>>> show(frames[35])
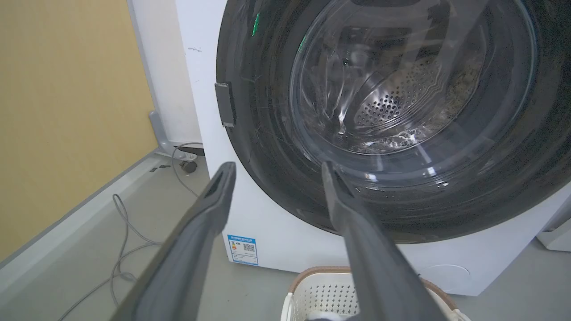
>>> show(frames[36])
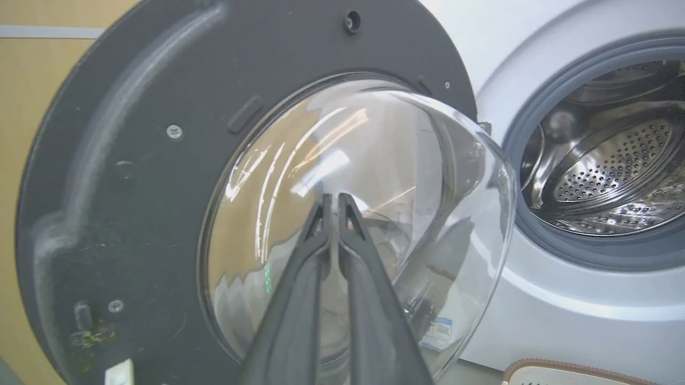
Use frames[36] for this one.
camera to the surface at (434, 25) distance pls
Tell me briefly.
The depth is 238 millimetres.
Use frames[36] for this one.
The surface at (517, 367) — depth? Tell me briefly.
Roughly 423 millimetres.
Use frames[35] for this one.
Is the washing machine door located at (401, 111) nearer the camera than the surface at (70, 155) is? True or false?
true
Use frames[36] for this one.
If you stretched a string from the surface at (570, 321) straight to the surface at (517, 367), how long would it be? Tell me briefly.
That's roughly 122 millimetres.
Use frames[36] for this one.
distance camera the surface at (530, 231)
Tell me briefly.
It's about 420 millimetres away.
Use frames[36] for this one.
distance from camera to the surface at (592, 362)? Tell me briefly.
It's roughly 431 millimetres from the lens.
